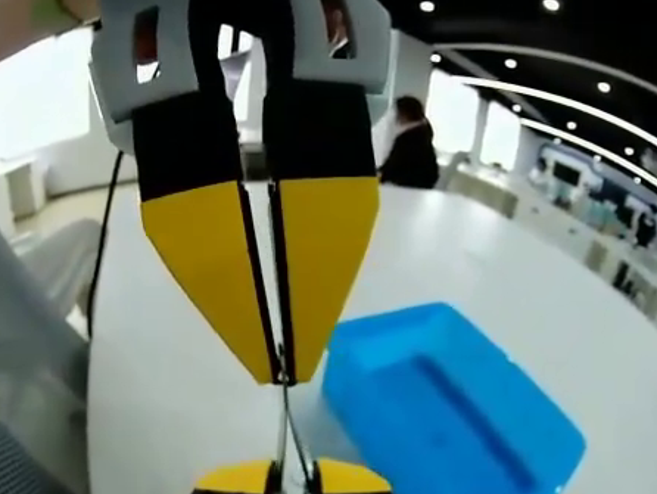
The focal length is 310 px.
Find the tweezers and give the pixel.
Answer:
(285,431)

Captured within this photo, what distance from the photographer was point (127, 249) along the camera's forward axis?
359mm

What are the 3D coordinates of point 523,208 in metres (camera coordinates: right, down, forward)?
(1.569, -0.378, 2.162)

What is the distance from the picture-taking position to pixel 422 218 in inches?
27.11

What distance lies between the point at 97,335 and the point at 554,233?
2596 millimetres

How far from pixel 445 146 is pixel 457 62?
4.547ft

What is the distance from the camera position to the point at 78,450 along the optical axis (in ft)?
0.41

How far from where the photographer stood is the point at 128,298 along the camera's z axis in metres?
0.27

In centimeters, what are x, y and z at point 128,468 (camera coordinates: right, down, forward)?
(-11.2, 12.1, 11.7)

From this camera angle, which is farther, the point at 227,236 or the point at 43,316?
the point at 43,316

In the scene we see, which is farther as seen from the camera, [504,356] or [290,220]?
[504,356]

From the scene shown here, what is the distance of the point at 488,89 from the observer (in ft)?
14.09

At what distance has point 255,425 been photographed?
169mm

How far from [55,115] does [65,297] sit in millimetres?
3767

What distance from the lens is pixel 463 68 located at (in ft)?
12.62

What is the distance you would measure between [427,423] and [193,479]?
0.16 metres

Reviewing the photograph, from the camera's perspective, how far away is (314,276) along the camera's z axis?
0.221ft

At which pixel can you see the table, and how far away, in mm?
(184, 416), 162 mm

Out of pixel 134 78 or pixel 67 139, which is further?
pixel 67 139
